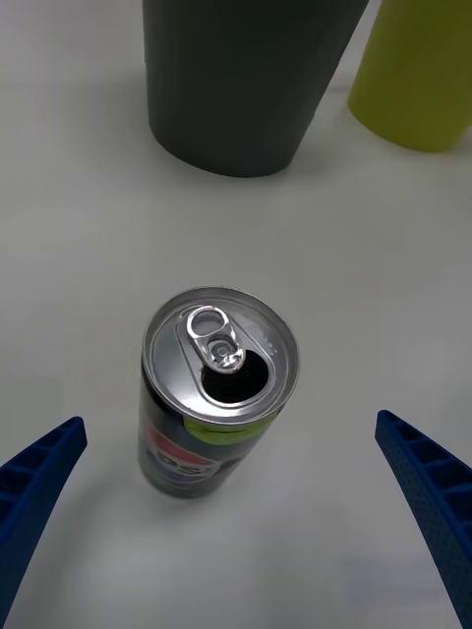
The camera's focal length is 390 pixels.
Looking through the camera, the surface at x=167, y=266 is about 285mm away.
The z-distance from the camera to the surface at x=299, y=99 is 322mm.
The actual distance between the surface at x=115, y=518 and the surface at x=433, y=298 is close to 290mm.
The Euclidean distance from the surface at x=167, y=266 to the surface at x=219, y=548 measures 184mm.
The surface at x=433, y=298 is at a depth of 327mm.
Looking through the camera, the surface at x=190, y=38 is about 282mm away.
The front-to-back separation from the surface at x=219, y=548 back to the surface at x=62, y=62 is 234mm.
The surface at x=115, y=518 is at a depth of 186mm.
